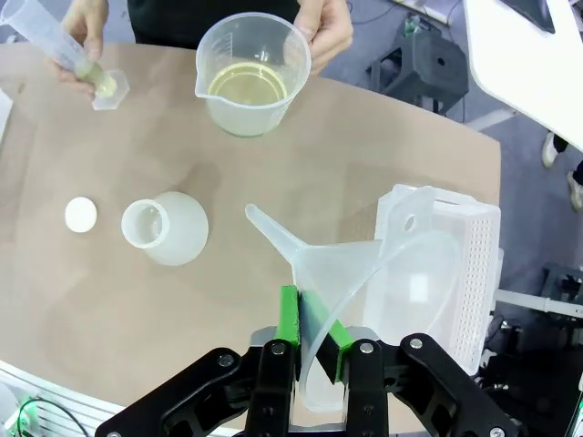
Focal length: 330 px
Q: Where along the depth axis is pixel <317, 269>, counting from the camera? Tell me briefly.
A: About 5.7 in.
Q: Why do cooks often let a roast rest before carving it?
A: Resting lets the juices settle back into the meat, so less runs out when it is cut.
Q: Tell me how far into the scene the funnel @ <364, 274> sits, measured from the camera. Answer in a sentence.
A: The camera is 4.5 in from the funnel @ <364, 274>.
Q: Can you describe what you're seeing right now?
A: My green-tipped gripper is holding a translucent funnel over a tan table with an open white bottle, a round white cap and a white basket, while a person across from me holds a beaker of yellowish liquid and a clear cylinder.
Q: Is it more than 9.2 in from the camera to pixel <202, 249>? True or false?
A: true
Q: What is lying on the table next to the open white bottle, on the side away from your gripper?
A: A round white cap
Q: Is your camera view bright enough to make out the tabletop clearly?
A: Yes, the tabletop is brightly lit and easy to make out.
